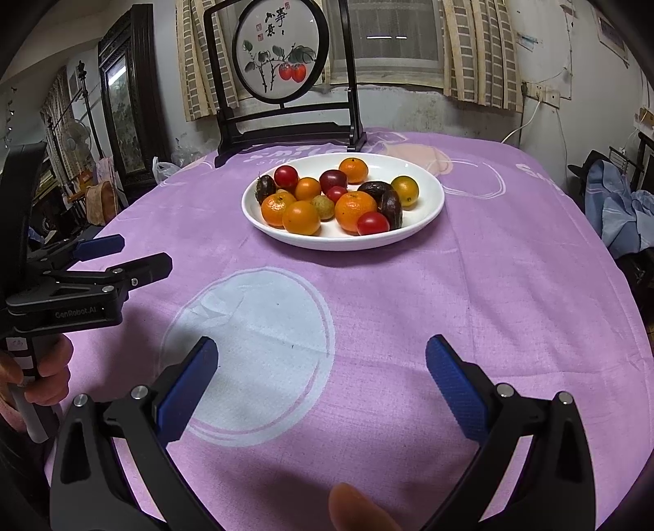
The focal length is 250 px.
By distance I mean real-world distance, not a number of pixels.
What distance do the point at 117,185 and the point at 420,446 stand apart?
89.05 inches

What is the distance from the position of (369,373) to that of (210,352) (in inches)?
4.12

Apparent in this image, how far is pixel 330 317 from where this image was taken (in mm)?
198

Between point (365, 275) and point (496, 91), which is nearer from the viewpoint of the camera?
point (365, 275)

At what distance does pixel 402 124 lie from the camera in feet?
3.163

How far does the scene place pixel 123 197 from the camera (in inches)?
59.09

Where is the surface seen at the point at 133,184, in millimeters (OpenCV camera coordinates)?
(-1419, -612, 1401)

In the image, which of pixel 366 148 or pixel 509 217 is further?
pixel 366 148

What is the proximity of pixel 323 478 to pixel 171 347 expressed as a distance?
0.164 m

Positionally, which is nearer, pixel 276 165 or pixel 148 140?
pixel 276 165

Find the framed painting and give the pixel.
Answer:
(280, 51)

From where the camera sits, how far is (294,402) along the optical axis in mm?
148

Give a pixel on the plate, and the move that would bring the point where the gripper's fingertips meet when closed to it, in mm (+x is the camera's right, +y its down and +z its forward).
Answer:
(343,242), offset (16, -57, 87)

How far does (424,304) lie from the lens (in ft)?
0.631

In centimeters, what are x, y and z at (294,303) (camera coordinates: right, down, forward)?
(-2.5, 3.1, 21.3)

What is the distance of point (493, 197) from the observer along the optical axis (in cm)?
29.6

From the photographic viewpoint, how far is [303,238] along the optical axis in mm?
220

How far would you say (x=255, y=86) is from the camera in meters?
0.494

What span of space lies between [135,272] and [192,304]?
104mm
